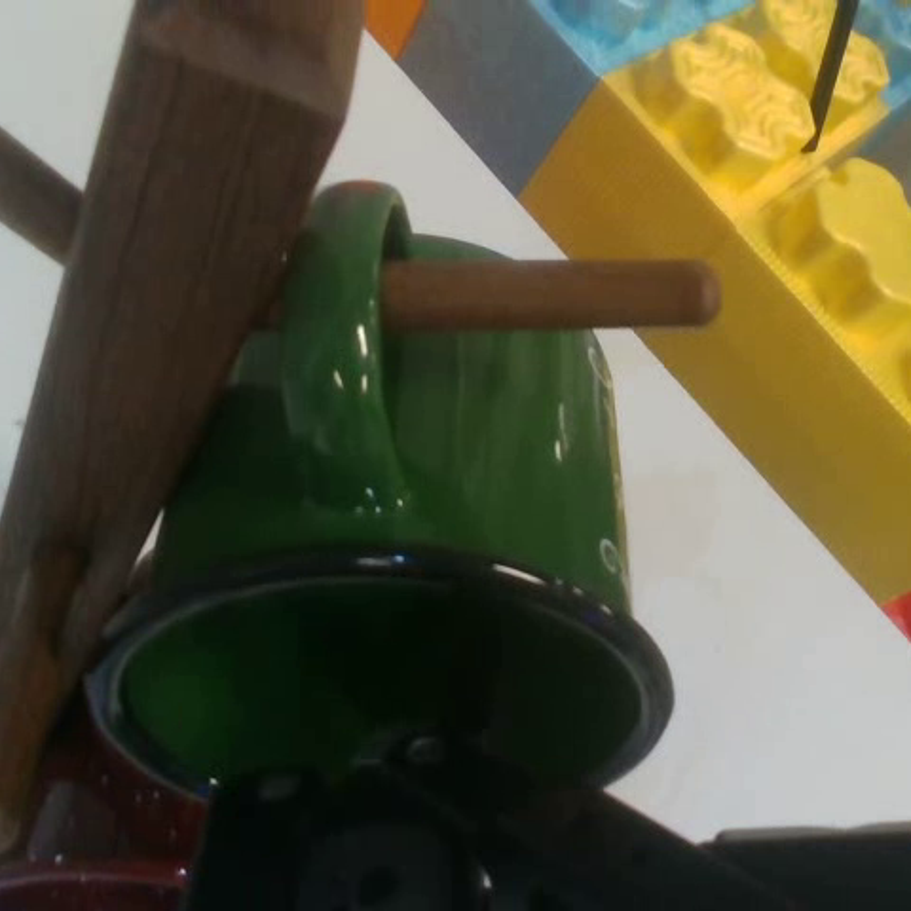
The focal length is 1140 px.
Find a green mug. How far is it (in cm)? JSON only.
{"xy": [388, 555], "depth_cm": 15.0}
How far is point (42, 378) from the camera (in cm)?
16.1
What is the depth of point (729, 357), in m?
0.89
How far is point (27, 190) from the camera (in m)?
0.14
